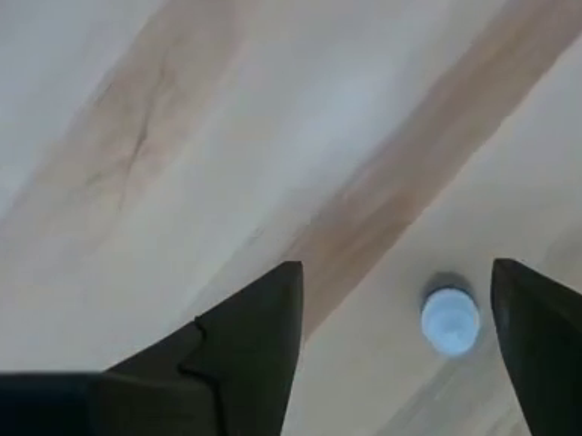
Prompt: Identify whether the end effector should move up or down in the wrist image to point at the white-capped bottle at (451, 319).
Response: down

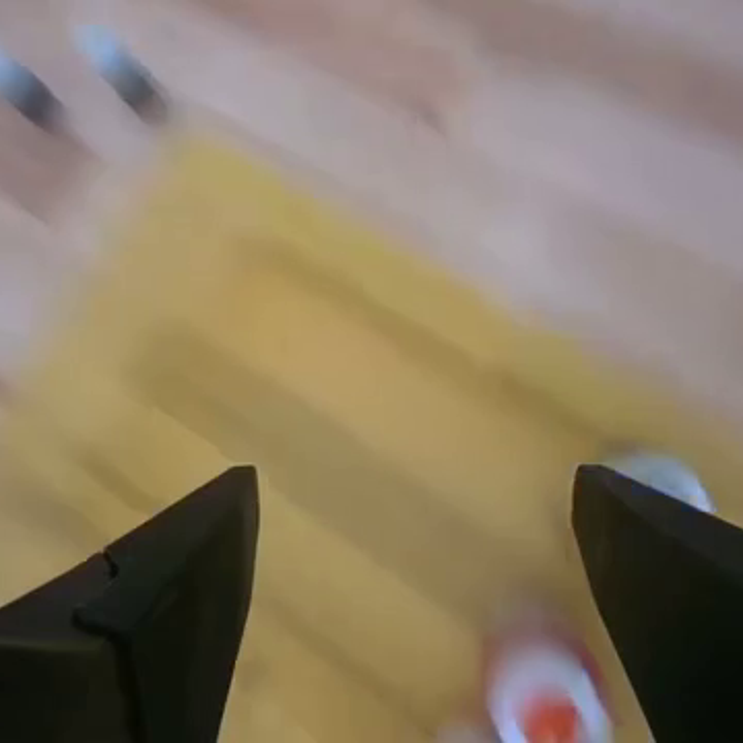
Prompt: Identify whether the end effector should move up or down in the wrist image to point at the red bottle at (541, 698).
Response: down

